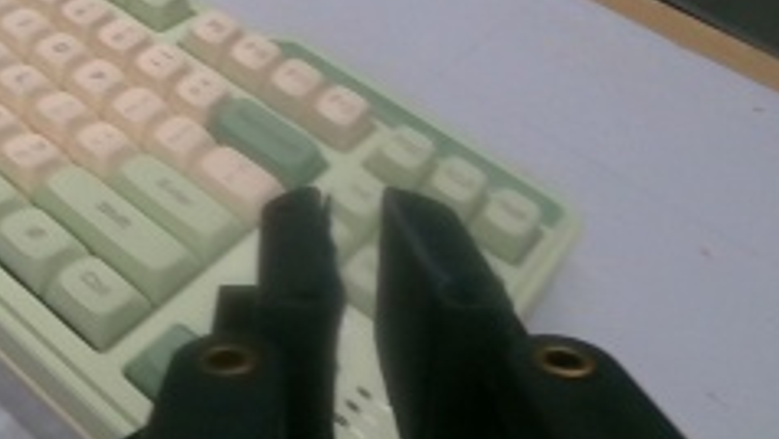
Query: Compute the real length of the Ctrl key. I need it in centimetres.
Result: 2 cm.
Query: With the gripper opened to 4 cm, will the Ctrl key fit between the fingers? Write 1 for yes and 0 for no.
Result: 1
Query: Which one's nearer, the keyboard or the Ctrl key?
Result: The Ctrl key.
